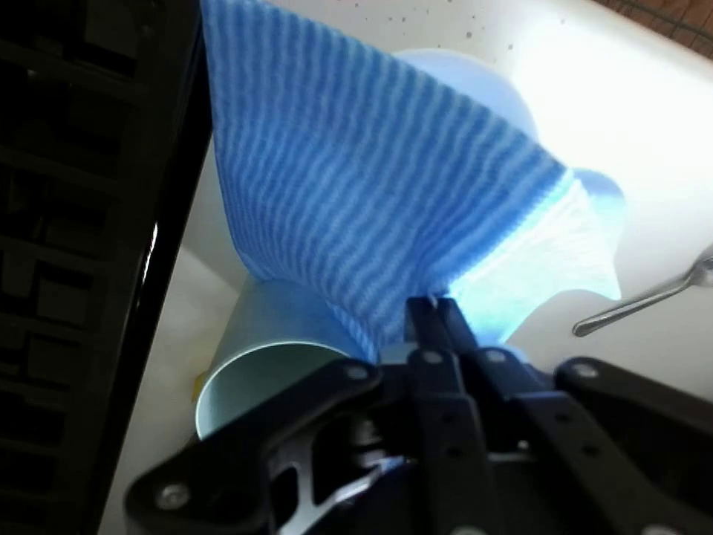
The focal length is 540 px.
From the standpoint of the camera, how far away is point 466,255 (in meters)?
0.172

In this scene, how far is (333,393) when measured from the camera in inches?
4.41

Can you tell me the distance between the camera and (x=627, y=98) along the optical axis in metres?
0.334

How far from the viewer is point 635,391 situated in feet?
0.377

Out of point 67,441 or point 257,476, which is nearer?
point 257,476

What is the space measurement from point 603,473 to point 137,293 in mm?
294

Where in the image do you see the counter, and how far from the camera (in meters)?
[688,185], 0.366 meters

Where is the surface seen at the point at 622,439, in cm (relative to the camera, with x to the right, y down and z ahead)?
(5.3, 3.5, 11.2)

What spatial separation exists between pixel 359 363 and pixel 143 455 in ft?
1.176

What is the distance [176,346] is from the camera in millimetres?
374

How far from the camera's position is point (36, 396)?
0.345 metres

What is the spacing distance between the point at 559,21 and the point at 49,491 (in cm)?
45.3

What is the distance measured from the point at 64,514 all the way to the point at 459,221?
0.384 meters

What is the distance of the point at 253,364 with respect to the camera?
1.004 feet

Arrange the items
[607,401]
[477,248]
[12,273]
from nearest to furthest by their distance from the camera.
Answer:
[607,401] < [477,248] < [12,273]

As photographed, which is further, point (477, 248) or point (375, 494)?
point (477, 248)

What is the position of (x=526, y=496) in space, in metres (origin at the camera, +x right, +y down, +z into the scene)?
(0.027, 0.037, 0.088)

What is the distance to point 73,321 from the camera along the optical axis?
0.341 m
